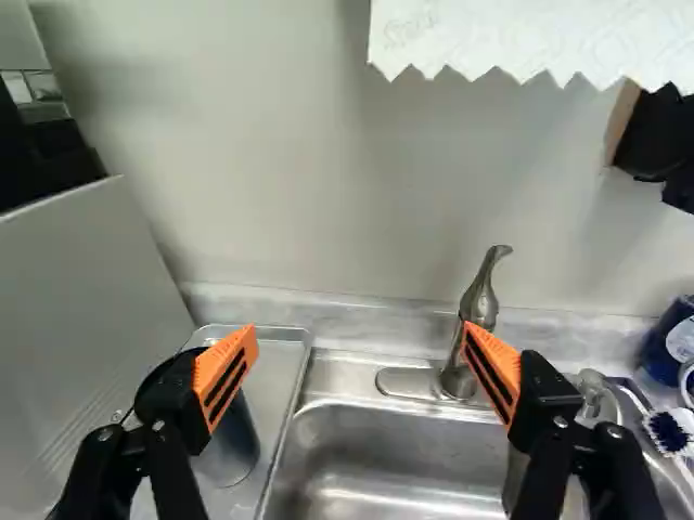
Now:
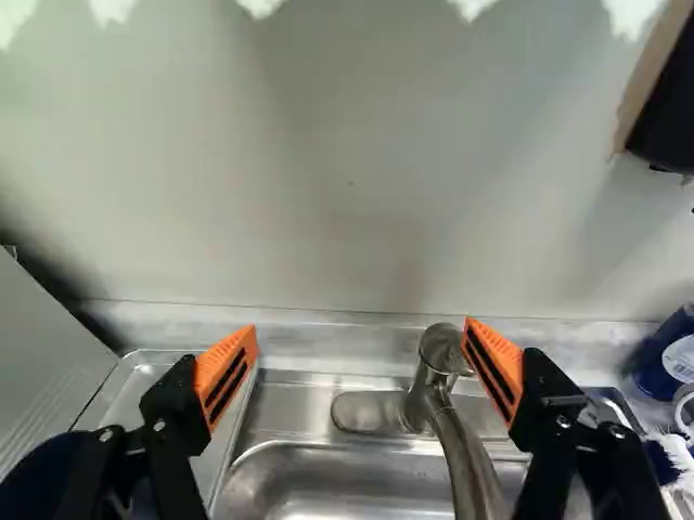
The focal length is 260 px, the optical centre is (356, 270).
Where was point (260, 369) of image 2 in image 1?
[312, 347]
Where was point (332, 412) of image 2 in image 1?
[376, 380]
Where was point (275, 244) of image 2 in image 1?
[343, 234]
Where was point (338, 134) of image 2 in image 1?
[404, 152]
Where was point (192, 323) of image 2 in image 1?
[262, 301]
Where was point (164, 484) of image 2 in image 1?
on the gripper
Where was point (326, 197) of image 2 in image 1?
[389, 197]
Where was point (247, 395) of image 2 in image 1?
[304, 366]
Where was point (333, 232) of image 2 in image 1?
[390, 225]
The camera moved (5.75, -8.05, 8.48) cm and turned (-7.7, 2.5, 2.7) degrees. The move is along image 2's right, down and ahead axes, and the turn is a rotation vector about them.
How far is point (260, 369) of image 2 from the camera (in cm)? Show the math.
In image 1: (312, 347)
Lens distortion: small
With the camera's turn undone = (312, 347) rotated by (7.7, -2.5, -2.7) degrees = (305, 313)
Shift in y = 313 - 369 = -56 px
Pixels from centre = 313 - 270 = 43 px
Depth = (focal length × move down - pixels from centre × move ahead) / shift = (260 × (-8.05) - 43 × 8.48) / (-56) = (-2093 - 364.64) / (-56) = -2457.64 / (-56) = 43.9 cm
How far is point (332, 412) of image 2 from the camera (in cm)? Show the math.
In image 1: (376, 380)
Lens distortion: small
With the camera's turn undone = (376, 380) rotated by (7.7, -2.5, -2.7) degrees = (368, 340)
Shift in y = 340 - 412 = -72 px
Pixels from centre = 340 - 270 = 70 px
Depth = (focal length × move down - pixels from centre × move ahead) / shift = (260 × (-8.05) - 70 × 8.48) / (-72) = (-2093 - 593.6) / (-72) = -2686.6 / (-72) = 37.3 cm
